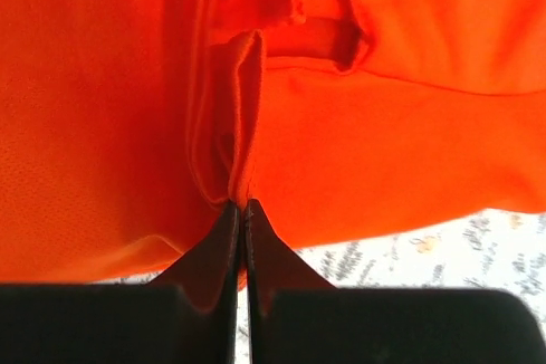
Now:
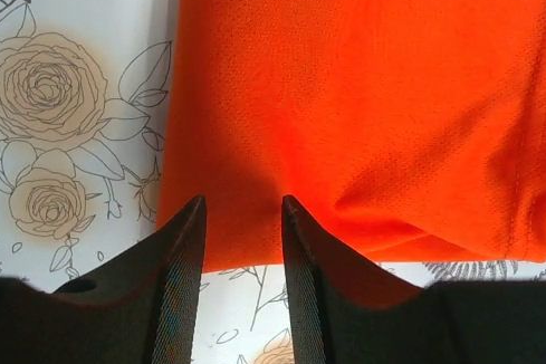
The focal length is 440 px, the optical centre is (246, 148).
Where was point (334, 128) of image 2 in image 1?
out of view
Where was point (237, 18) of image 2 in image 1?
out of view
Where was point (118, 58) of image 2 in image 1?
out of view
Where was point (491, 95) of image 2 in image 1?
out of view
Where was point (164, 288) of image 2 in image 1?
on the gripper
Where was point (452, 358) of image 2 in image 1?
on the gripper
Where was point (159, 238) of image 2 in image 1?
on the gripper
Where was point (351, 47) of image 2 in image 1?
out of view
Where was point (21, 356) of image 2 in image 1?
on the gripper
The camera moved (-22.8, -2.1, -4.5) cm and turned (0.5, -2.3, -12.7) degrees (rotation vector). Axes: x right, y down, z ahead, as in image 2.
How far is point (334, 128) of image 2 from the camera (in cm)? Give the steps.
In image 1: out of view, so can't triangulate
Depth ≈ 16.1 cm
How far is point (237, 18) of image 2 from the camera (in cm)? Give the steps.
In image 1: out of view, so can't triangulate
Depth ≈ 13.8 cm
